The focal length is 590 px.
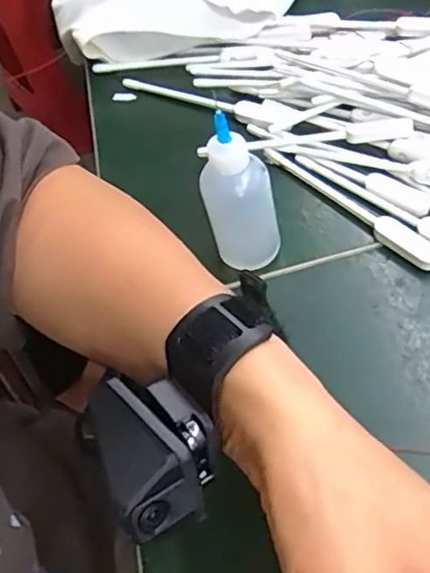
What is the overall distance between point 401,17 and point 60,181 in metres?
0.286

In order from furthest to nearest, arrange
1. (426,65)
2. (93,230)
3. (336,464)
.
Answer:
(426,65)
(93,230)
(336,464)

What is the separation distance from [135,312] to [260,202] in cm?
9.2

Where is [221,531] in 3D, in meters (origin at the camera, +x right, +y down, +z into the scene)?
(0.005, 0.109, 0.278)

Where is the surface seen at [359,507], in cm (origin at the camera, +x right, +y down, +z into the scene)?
(4.5, 6.7, 18.2)

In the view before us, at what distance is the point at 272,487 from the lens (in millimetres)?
195

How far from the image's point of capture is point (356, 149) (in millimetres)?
386

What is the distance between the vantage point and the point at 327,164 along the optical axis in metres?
0.384

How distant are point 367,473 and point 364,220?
203 mm

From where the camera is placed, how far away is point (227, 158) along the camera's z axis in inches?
11.73

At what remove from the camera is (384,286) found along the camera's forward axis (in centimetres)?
33.5

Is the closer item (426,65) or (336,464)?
(336,464)

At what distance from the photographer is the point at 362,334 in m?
0.320

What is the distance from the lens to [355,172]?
37.5 centimetres

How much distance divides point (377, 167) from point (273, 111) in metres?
0.093

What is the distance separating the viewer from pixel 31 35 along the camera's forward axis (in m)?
1.310

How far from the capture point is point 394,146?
0.376 metres

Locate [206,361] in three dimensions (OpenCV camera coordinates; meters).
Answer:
(-0.002, 0.027, 0.228)

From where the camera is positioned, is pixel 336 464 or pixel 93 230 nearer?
pixel 336 464

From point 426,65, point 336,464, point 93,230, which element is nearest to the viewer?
point 336,464

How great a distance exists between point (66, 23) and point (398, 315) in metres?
0.378

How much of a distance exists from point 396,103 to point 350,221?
0.089 metres
